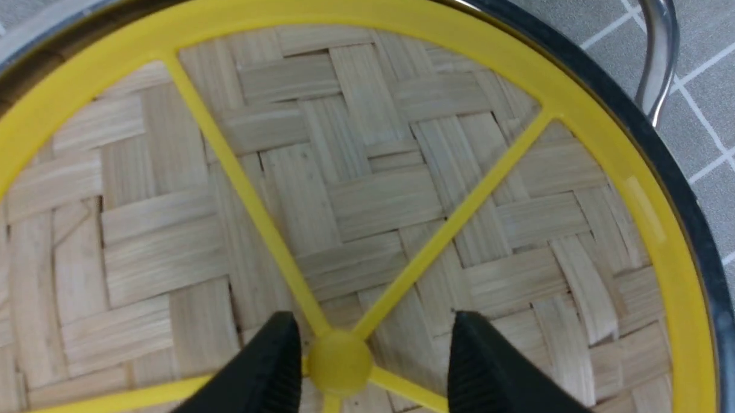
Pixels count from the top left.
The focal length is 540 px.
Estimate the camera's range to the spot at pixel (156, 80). around 5.8 inches
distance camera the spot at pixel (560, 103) around 6.4 inches
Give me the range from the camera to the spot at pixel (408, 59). around 6.3 inches
